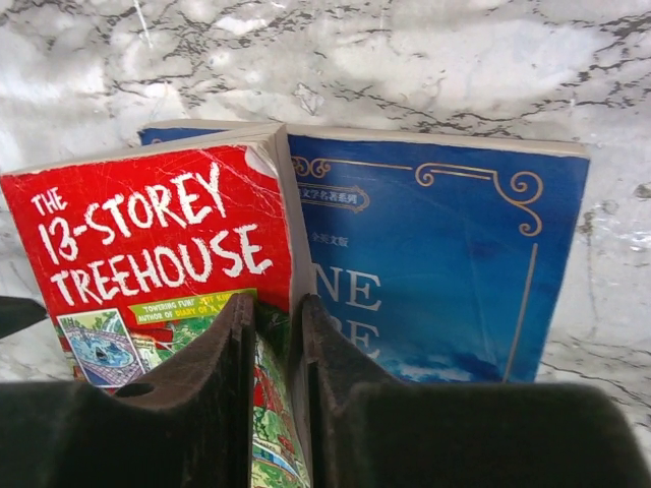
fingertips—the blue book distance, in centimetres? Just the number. 6.0
